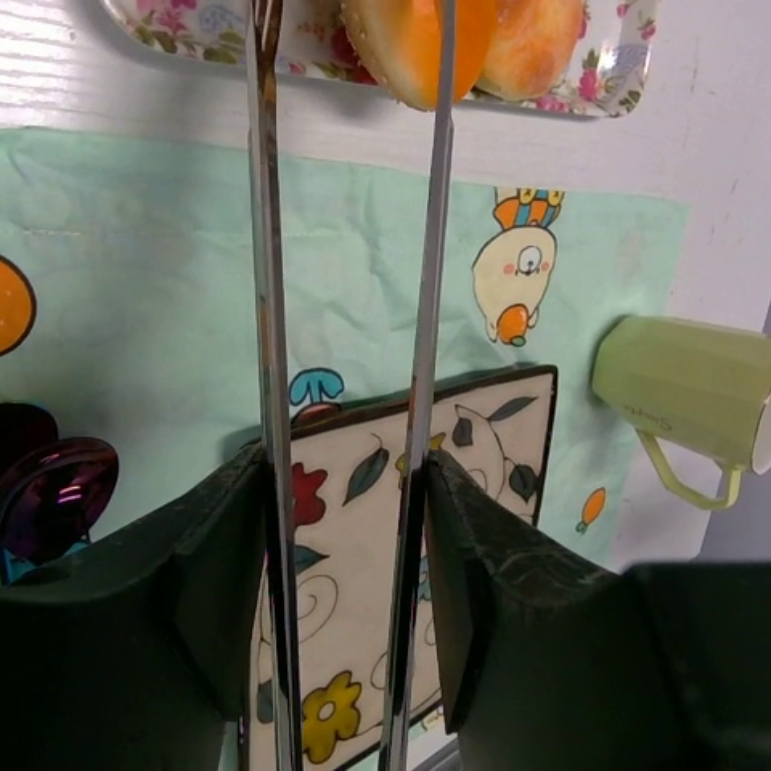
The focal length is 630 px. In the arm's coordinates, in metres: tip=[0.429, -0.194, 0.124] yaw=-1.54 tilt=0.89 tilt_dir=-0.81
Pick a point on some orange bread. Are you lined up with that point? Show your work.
Orange bread: at (535, 32)
Going straight down, the gripper lands at: (157, 366)
Error right in the image ≈ 0.144 m
Error up in the image ≈ 0.115 m
Image right, in the arm's axes = (cos(yaw), sin(yaw)) = (cos(-1.54), sin(-1.54)) = (0.031, -1.000)
Image up, in the arm's axes = (-sin(yaw), cos(yaw)) = (1.000, 0.031)
Move = error right × image right + error up × image up = 0.144 × (0.031, -1.000) + 0.115 × (1.000, 0.031) = (0.119, -0.140) m
Target = tip + move = (0.429, -0.194) + (0.119, -0.140) = (0.548, -0.334) m
Length of the move = √(0.119² + (-0.140)²) = 0.184 m
Lined up (within 0.02 m)? 0.184 ≥ 0.02, so no
